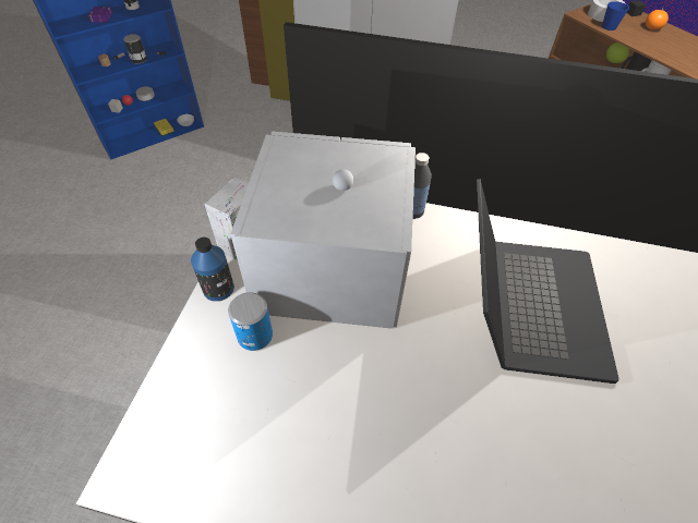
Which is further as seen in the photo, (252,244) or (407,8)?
(407,8)

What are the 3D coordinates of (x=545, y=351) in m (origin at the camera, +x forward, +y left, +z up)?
(0.964, -0.401, -0.183)

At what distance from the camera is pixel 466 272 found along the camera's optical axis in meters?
1.101

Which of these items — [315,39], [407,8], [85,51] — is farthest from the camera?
[85,51]

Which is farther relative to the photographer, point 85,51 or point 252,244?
point 85,51

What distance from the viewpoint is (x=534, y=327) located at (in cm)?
99.9

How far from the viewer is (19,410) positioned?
165.2cm

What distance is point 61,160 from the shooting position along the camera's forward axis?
246.5cm

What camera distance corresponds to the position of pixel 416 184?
1115 millimetres

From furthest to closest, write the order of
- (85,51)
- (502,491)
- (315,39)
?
(85,51)
(315,39)
(502,491)

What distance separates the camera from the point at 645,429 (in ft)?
2.894

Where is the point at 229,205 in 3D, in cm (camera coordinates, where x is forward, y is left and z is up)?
(100.0, 25.3, 11.9)

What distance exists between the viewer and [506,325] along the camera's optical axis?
39.45 inches

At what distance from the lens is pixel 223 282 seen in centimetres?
100.1

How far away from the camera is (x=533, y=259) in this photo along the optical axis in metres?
1.112

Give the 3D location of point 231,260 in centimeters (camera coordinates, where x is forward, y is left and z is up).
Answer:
(111.0, 27.5, 0.1)

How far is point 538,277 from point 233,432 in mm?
732

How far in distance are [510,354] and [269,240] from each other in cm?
53.6

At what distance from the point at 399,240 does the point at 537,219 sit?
0.966 meters

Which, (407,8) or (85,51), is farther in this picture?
(85,51)

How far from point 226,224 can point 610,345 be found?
84.3cm

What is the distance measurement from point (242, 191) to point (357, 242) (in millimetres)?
345

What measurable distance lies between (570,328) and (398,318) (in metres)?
0.363
